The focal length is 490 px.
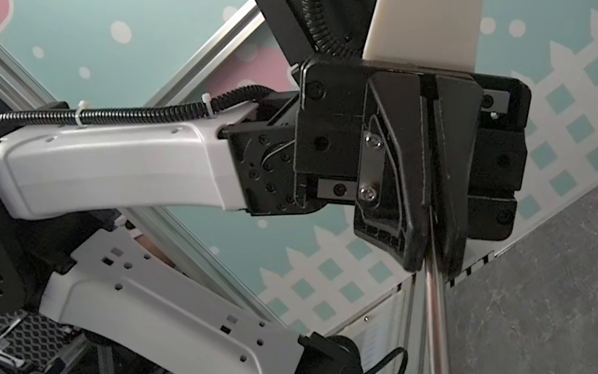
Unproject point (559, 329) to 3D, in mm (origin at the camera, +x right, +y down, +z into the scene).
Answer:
(245, 128, 431)

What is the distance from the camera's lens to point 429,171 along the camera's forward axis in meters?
0.148

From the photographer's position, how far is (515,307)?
19.88 inches

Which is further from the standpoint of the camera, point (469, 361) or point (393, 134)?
point (469, 361)

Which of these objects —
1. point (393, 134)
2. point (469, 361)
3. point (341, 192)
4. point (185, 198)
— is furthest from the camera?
point (469, 361)

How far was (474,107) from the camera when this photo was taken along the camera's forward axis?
0.170 m

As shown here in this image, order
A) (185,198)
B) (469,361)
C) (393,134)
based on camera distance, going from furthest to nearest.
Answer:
(469,361) → (185,198) → (393,134)

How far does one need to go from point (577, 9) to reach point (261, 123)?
445 mm

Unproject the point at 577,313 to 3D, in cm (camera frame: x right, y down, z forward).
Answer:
(26.3, 11.4, 42.7)

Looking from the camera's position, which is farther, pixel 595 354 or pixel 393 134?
pixel 595 354

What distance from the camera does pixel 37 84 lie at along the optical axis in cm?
78.9

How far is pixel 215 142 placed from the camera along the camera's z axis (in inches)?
12.86

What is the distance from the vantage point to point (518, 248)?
57.6 centimetres

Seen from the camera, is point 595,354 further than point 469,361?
No

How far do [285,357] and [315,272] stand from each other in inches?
13.83

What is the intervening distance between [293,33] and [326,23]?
0.087 ft

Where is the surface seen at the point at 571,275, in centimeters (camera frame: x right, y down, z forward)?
(28.0, 8.9, 46.5)

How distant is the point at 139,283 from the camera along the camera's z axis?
459mm

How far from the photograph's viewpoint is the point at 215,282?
830 millimetres

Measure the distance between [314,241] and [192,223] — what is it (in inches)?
7.36

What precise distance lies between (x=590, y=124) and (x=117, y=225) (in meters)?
0.544

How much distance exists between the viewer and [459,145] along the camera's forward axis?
0.516 feet

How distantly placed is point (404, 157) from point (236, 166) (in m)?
0.186
